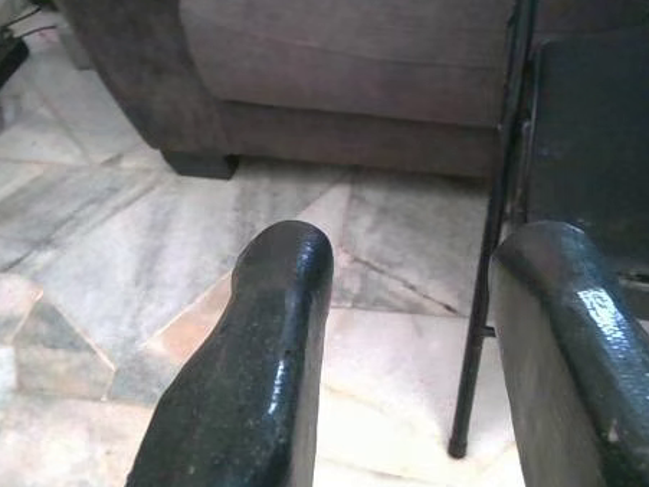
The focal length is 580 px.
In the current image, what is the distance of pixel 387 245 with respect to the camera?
0.949m

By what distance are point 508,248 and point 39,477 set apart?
0.847 meters

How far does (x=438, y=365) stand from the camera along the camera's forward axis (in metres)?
0.807

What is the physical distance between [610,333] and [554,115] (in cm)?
52.2

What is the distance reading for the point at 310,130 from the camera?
0.909m

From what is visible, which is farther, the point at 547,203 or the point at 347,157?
the point at 347,157

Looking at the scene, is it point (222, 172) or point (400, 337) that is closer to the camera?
point (400, 337)

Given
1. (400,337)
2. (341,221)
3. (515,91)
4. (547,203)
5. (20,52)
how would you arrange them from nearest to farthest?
1. (547,203)
2. (515,91)
3. (400,337)
4. (341,221)
5. (20,52)

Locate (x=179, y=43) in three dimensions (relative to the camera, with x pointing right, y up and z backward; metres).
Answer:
(-0.206, 0.285, -0.840)

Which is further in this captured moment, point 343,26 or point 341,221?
point 341,221

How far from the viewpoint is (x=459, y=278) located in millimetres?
892

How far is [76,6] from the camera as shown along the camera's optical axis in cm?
84.3

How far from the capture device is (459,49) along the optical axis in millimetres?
708

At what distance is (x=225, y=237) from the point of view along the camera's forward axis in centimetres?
100.0

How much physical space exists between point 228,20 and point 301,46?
0.341 ft

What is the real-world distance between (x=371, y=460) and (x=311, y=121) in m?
0.491

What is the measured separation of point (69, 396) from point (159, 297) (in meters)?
0.188

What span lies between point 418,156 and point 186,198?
0.434 meters

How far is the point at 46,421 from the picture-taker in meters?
0.828

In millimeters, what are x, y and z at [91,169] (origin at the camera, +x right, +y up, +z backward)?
(-448, 143, -1152)

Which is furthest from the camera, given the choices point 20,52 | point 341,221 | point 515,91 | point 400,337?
point 20,52

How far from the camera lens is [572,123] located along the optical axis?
1.728 feet

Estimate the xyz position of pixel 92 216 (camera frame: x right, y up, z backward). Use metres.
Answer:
(-0.412, 0.048, -1.067)
